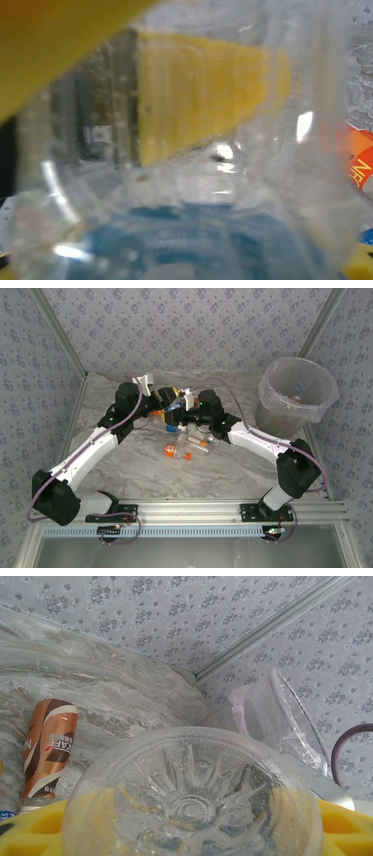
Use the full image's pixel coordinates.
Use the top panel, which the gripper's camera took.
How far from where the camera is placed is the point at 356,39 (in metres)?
0.442

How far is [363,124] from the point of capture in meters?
0.332

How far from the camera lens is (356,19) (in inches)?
18.92

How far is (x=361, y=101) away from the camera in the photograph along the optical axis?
14.07 inches

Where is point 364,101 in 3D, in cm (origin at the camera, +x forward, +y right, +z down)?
(35.4, 27.9, -6.1)

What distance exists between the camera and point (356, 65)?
40.4 centimetres

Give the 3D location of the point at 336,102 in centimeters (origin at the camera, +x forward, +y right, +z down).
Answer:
(37.4, 24.8, -6.3)

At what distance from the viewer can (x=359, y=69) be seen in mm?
396

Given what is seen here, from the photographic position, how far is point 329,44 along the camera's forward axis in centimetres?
44.9

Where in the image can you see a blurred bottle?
[192, 175]

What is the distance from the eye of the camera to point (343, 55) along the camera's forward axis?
0.437 m
